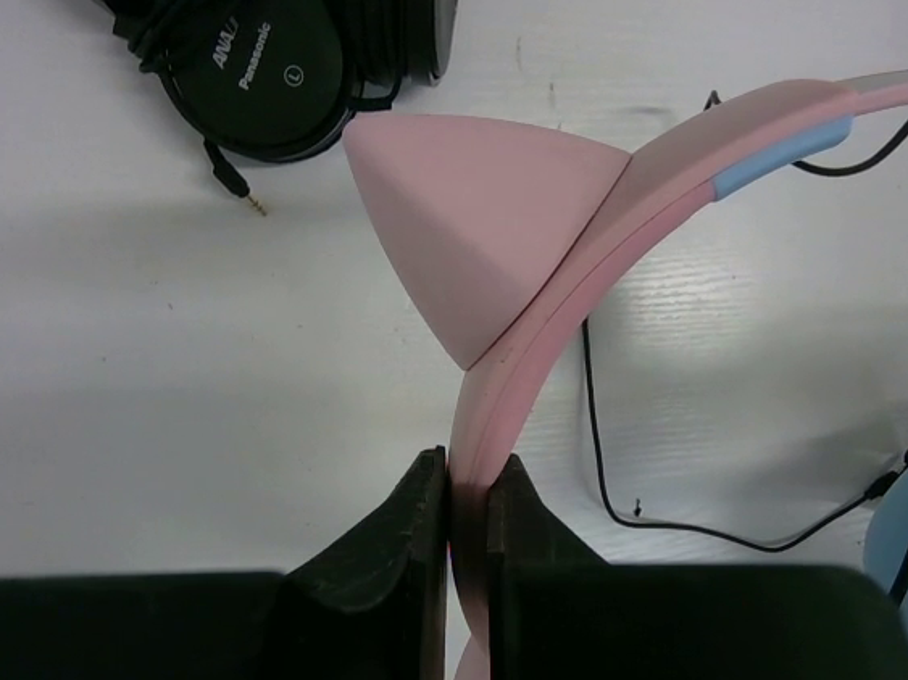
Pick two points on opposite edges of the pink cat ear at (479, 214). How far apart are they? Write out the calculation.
True size ~ 4.5 cm
Edge pixels: (351, 124), (556, 268)
Apparent size = sqrt((556 - 351)**2 + (268 - 124)**2) = 251 px
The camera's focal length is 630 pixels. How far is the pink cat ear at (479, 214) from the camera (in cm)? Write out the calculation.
Distance = focal length * true size / apparent size = 630 * 4.5 / 251 = 11.3 cm
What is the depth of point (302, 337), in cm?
26.4
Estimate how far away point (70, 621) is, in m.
0.033
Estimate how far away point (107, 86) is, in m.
0.234
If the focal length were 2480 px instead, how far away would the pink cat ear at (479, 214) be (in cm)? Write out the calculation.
Distance = focal length * true size / apparent size = 2480 * 4.5 / 251 = 44.5 cm
